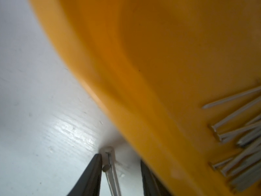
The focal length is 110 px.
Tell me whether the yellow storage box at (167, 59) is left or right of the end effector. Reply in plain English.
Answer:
To reach the yellow storage box at (167, 59), the hand has to go right.
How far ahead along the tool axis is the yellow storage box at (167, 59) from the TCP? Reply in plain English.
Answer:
The yellow storage box at (167, 59) lies ahead of the gripper tips, along the gripper axis, by 1.5 cm.
